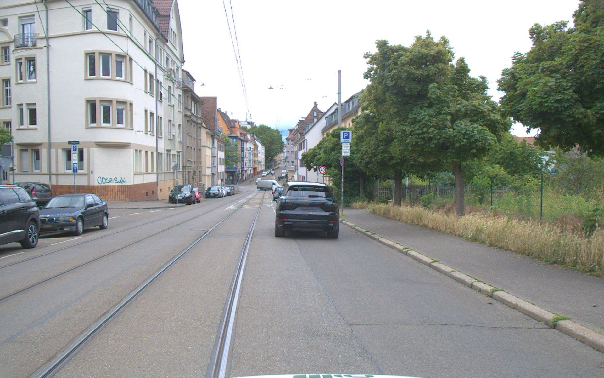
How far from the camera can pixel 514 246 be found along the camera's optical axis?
11.6 m

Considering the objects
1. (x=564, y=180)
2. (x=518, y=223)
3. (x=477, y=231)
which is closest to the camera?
(x=518, y=223)

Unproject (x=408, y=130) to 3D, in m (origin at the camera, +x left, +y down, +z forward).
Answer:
(-3.12, -1.63, 15.63)

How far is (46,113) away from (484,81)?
33507 mm

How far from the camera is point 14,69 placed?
39.5 m

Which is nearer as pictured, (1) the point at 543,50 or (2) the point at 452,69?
(1) the point at 543,50

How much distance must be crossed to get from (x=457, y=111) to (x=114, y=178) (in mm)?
29283

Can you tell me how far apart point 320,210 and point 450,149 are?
171 inches

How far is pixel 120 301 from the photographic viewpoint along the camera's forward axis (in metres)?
6.79

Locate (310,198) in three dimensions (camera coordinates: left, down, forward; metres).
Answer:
(-0.10, 0.36, 14.68)

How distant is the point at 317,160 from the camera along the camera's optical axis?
40598 millimetres

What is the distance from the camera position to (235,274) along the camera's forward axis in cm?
885

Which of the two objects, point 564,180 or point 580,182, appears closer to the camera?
point 564,180

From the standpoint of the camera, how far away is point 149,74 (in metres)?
44.4

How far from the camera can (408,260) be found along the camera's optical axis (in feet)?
36.9

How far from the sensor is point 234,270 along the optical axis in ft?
30.3

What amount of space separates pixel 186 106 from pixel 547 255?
60.7m

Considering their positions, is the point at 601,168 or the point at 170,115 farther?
the point at 170,115

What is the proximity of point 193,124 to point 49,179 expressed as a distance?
36.0 m

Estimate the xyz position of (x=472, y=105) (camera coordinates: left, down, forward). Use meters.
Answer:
(-5.09, -2.33, 15.58)

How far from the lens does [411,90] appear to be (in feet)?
51.4

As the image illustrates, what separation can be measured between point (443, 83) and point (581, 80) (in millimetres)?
7485

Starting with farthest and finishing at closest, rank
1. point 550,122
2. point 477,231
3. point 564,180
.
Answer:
point 564,180, point 477,231, point 550,122
